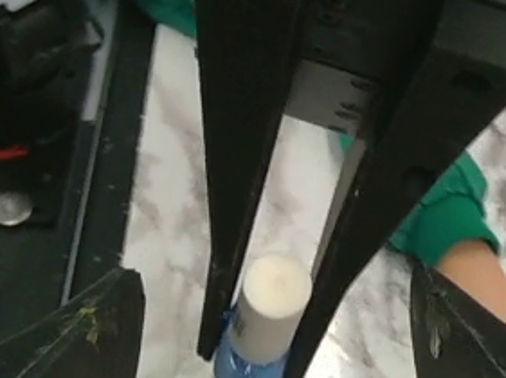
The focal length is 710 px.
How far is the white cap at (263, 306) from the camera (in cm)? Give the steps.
Physical span ~ 1.4 cm
Edge pixels: (237, 298), (299, 319)
Apparent span = sqrt((299 - 237)**2 + (319 - 298)**2) = 65 px
Depth = focal length * physical span / apparent span = 710 * 1.4 / 65 = 15.3 cm
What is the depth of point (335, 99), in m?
0.20
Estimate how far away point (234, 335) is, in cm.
17.7
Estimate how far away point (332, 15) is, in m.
0.16
